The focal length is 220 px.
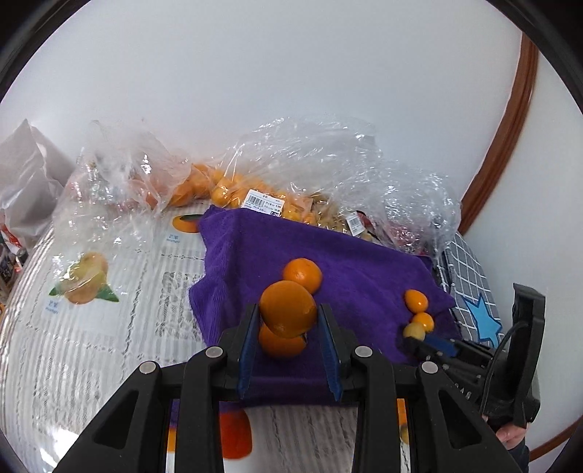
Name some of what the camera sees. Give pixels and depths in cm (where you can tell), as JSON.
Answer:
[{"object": "tablecloth", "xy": [91, 290]}, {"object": "purple towel", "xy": [350, 270], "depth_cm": 31.5}]

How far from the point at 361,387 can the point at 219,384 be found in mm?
50

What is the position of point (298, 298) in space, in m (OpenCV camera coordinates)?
(0.005, 0.024, 0.116)

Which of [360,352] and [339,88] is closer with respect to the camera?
[360,352]

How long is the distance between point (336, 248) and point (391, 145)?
0.30 m

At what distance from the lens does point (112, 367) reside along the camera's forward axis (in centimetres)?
12.2

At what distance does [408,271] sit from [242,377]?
0.35 meters

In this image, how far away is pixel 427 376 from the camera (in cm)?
6.0

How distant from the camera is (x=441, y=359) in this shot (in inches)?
6.16

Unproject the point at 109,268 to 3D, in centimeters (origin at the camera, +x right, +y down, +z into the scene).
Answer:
(-19.1, 1.7, 18.2)

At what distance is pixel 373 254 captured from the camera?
1.104 feet

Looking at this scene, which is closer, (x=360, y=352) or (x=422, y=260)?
(x=360, y=352)

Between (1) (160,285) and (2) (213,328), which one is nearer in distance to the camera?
(2) (213,328)

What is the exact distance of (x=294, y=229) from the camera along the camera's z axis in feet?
0.97

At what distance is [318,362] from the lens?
195 millimetres

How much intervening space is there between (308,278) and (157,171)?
0.22 metres

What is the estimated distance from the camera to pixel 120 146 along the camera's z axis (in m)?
0.20

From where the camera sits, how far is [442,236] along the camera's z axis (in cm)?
36.6
